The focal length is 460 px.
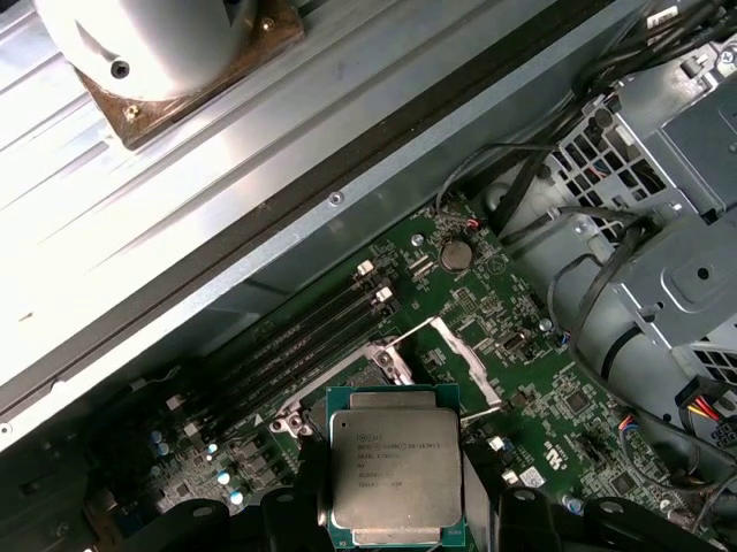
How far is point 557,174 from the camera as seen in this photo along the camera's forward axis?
31.3 centimetres

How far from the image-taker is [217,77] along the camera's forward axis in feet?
1.06

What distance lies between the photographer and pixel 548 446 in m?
0.29

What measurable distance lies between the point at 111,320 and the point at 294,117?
0.733 feet

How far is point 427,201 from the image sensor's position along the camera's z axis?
1.001 feet

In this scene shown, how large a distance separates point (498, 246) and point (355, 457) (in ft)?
0.65

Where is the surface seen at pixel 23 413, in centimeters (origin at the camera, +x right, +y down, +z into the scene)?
(-11.8, 4.5, 15.3)

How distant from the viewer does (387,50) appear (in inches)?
13.07

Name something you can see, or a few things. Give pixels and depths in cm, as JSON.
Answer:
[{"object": "cpu cover", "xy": [472, 368], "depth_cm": 29.5}]

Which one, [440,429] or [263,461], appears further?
[263,461]

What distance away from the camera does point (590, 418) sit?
29.3 cm

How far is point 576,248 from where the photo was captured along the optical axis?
0.32 m

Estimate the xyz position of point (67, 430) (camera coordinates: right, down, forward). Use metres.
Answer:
(-0.160, 0.079, 0.239)

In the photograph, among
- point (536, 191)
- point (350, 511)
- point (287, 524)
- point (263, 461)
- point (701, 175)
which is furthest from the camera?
point (536, 191)

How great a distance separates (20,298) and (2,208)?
67 millimetres

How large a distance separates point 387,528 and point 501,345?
177 millimetres

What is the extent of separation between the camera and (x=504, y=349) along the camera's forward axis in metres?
0.29

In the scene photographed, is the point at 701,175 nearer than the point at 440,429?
No
